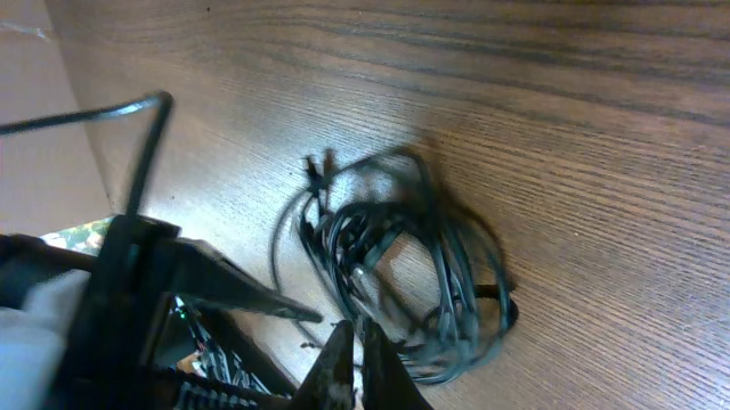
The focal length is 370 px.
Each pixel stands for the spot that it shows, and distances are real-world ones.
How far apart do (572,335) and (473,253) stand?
0.165 ft

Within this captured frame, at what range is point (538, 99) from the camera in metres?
0.13

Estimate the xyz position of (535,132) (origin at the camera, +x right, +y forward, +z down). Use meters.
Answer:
(0.064, 0.135, -0.026)

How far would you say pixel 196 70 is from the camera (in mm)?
324

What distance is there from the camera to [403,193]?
0.19m

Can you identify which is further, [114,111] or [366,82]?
[114,111]

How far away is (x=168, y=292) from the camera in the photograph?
150 millimetres

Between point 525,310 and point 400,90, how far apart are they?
113mm

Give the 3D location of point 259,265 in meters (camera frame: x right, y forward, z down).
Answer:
(-0.097, 0.351, 0.059)

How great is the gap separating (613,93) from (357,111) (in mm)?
116

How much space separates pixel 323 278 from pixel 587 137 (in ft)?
0.65

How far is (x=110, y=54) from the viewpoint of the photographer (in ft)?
1.66

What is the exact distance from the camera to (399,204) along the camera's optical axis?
0.20 m

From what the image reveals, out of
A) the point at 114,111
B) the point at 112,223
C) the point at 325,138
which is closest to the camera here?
the point at 112,223

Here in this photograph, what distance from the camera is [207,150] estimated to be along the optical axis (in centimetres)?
36.0

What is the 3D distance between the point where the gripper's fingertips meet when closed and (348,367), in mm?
26

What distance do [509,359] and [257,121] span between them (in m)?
0.23

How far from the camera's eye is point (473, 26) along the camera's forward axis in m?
0.14

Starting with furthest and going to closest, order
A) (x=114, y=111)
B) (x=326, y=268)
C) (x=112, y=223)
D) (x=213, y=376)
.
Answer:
(x=114, y=111) → (x=213, y=376) → (x=326, y=268) → (x=112, y=223)

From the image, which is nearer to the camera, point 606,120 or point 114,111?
point 606,120

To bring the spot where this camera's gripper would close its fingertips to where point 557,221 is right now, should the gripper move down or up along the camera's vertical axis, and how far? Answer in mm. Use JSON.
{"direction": "up", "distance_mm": 28}

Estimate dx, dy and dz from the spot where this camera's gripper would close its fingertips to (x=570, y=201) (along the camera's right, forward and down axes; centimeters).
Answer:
(7.6, 3.8, -3.6)

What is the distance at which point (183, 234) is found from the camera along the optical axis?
50.6cm

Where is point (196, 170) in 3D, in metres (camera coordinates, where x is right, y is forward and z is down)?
(-0.176, 0.395, -0.036)

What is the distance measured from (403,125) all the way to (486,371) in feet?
0.43

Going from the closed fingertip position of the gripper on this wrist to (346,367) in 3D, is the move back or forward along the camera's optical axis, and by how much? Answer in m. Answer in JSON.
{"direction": "back", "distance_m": 0.026}
